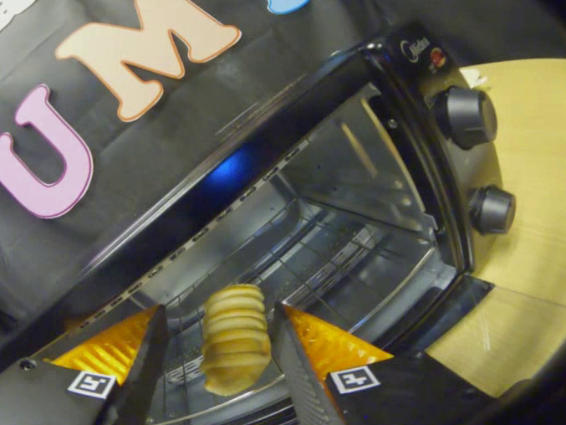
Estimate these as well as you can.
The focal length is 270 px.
Input: How far is the square black-and-white marker at [354, 378] from where the picture was taken?
Output: around 7.4 centimeters
Input: How far apart are the square black-and-white marker at [354, 378] and the point at [145, 65] in real space, point to point?
Output: around 63.2 centimeters
Input: What depth would a depth sensor at the camera report for the point at [158, 21]?
Output: around 41.6 centimeters
Input: What's the camera's distance to the point at [133, 105]?
Output: around 45.7 centimeters
Input: Is distance camera to the point at [52, 161] smaller than 100 centimeters? Answer yes or no.
Output: yes
Input: Is the point at [9, 176] less than 80 centimeters away from where the picture was taken? Answer yes or no.
Output: yes
Input: Guess how far the point at [145, 65] is from the lens.
Output: around 44.1 centimeters
Input: What's the length of the vector from the point at [133, 105] to the point at [9, 176]?
Output: around 35.0 centimeters
